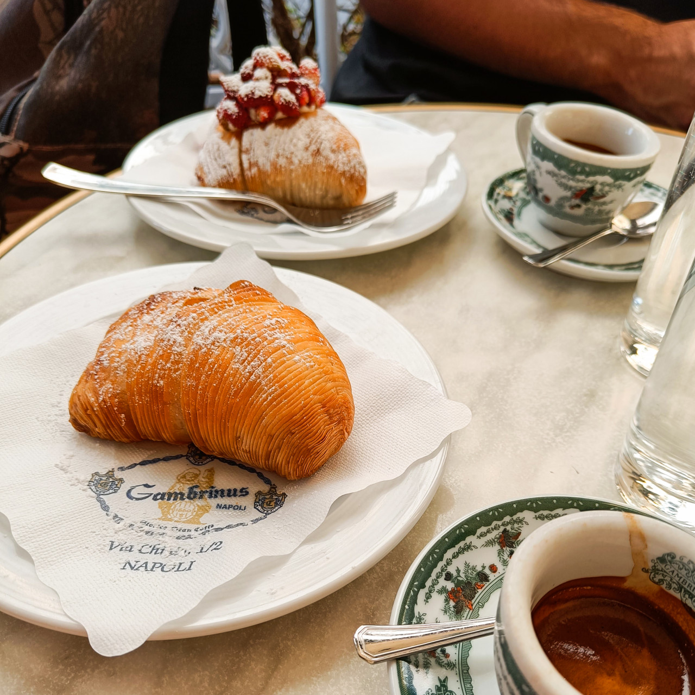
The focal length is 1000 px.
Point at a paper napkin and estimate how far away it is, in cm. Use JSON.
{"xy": [375, 146], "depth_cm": 60.4}
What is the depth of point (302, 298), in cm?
47.3
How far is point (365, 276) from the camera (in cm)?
52.1
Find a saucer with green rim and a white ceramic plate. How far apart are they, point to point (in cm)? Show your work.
Saucer with green rim: at (541, 238), depth ≈ 53.5 cm
White ceramic plate: at (300, 243), depth ≈ 51.8 cm
Offset across the image ≈ 12.8 cm
Depth offset = 53.5 - 51.8 = 1.7 cm
Straight-line distance = √(offset across the image² + depth offset²) = √(12.8² + 1.7²) = 12.9 cm
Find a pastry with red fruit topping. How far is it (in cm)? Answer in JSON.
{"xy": [282, 136], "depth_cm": 55.9}
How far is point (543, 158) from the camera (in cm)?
51.5
